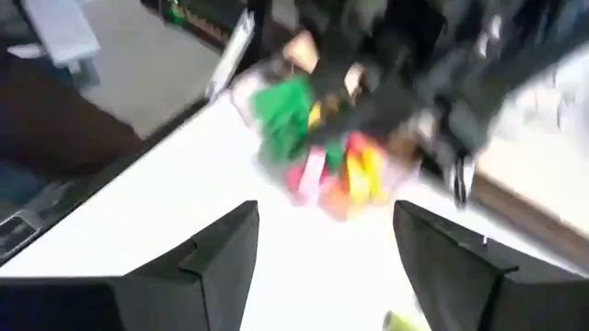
Q: Is the distance from the camera to point <329, 122> smaller than the distance from the camera to point <256, 163>? (Y/N)
A: Y
Q: Is the distance from the camera to point <437, 90> smaller than the distance from the camera to point <294, 195>? (Y/N)
A: Y
Q: Is the distance from the camera to point <378, 171> smaller than the distance from the camera to point <508, 178>? (Y/N)
A: Y
Q: In this picture, how far from the camera is point <306, 232> in centimeters?
A: Maybe 41.8 centimeters.
Q: Distance of point <508, 178> relative to point <329, 122> in centimeters?
A: ~52.3 centimeters
Q: Calculate the distance from point <378, 171> to point <256, 163>. Measure in centimeters.
A: Approximately 19.3 centimeters.
Q: Say how far point <294, 195> is from point <306, 232>. Measure in centimeters.
A: I'd say 5.8 centimeters.
